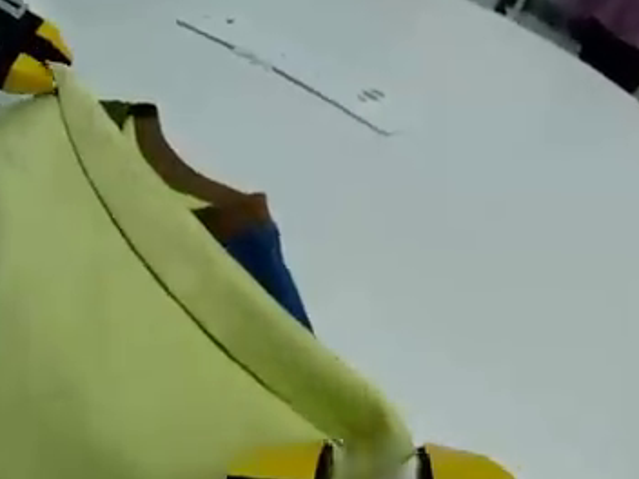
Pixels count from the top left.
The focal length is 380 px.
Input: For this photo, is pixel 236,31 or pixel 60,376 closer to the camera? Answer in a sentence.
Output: Comparing pixel 236,31 with pixel 60,376, the nearer to the camera is pixel 60,376.
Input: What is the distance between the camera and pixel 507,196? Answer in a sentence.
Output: The distance between the lens and pixel 507,196 is 23 cm.
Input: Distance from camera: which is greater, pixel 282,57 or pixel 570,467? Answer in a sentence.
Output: Ranking pixel 282,57 and pixel 570,467 by depth, the farther comes out as pixel 282,57.
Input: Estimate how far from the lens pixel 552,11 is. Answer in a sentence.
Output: Judging by eye, pixel 552,11 is 146 cm from the camera.
